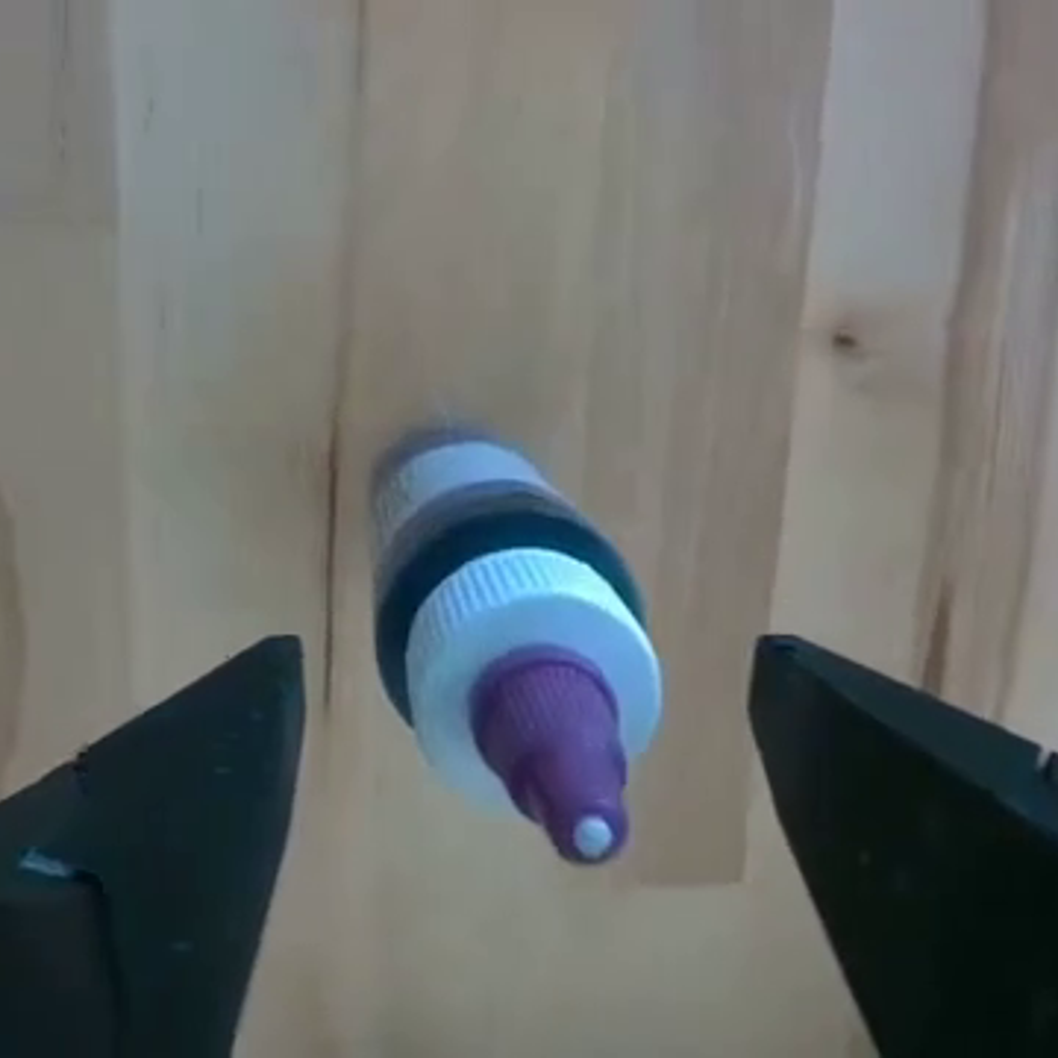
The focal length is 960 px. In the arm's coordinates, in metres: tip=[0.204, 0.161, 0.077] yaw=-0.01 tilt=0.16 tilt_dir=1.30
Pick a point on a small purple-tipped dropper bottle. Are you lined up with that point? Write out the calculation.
Small purple-tipped dropper bottle: at (504, 648)
Spot straight below the gripper: (551, 689)
Gap right in the image ≈ -0.006 m
Gap up in the image ≈ 0.009 m
Image right, in the arm's axes = (cos(yaw), sin(yaw)) = (cos(-0.01), sin(-0.01)) = (1.000, -0.010)
Image up, in the arm's axes = (-sin(yaw), cos(yaw)) = (0.010, 1.000)
Move = gap right * image right + gap up * image up = -0.006 * (1.000, -0.010) + 0.009 * (0.010, 1.000) = (-0.006, 0.009) m
New position = tip + move = (0.204, 0.161) + (-0.006, 0.009) = (0.198, 0.170) m
Length of the move = sqrt((-0.006)^2 + 0.009^2) = 0.011 m
Lined up (within 0.02 m)? 0.011 < 0.02, so yes
